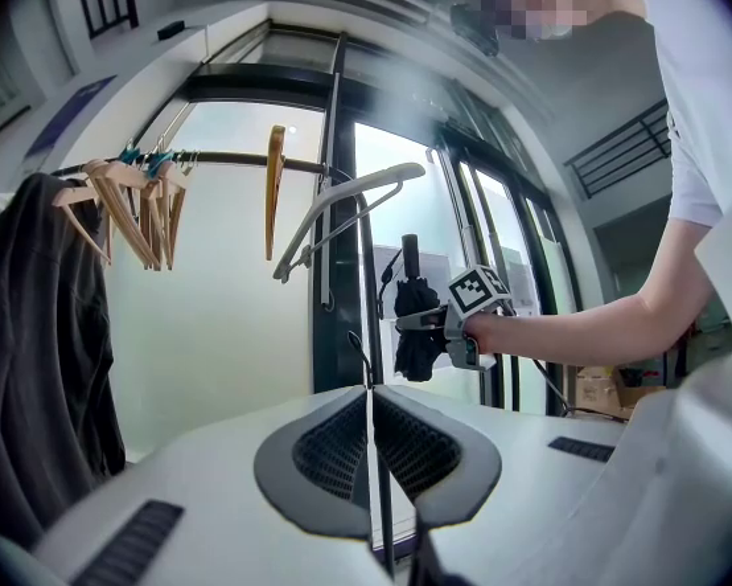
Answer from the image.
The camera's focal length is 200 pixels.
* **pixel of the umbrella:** (411, 337)
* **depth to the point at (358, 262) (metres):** 0.756
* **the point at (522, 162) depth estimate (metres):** 1.999
